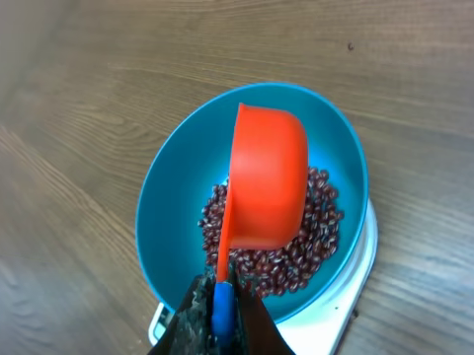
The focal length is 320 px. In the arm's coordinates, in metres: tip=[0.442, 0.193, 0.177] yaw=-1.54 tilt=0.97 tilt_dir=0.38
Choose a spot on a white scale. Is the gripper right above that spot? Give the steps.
White scale: at (311, 330)
Going straight down, the gripper lands at: (306, 310)
Offset right in the image ~ -0.016 m
Offset up in the image ~ -0.009 m
Image right, in the arm's axes = (cos(yaw), sin(yaw)) = (cos(-1.54), sin(-1.54)) = (0.031, -1.000)
Image up, in the arm's axes = (-sin(yaw), cos(yaw)) = (1.000, 0.031)
Move = offset right * image right + offset up * image up = -0.016 * (0.031, -1.000) + (-0.009) * (1.000, 0.031) = (-0.009, 0.016) m
New position = tip + move = (0.442, 0.193) + (-0.009, 0.016) = (0.433, 0.209) m
Distance to move = sqrt((-0.009)**2 + 0.016**2) = 0.018 m
Lined up (within 0.02 m)? 0.018 < 0.02, so yes
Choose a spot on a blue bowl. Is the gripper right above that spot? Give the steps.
Blue bowl: at (191, 163)
Going straight down, the gripper lands at: (306, 310)
Offset right in the image ~ -0.096 m
Offset up in the image ~ 0.123 m
Image right, in the arm's axes = (cos(yaw), sin(yaw)) = (cos(-1.54), sin(-1.54)) = (0.031, -1.000)
Image up, in the arm's axes = (-sin(yaw), cos(yaw)) = (1.000, 0.031)
Move = offset right * image right + offset up * image up = -0.096 * (0.031, -1.000) + 0.123 * (1.000, 0.031) = (0.120, 0.100) m
New position = tip + move = (0.442, 0.193) + (0.120, 0.100) = (0.562, 0.293) m
Distance to move = sqrt(0.120**2 + 0.100**2) = 0.156 m
Lined up (within 0.02 m)? 0.156 >= 0.02, so no
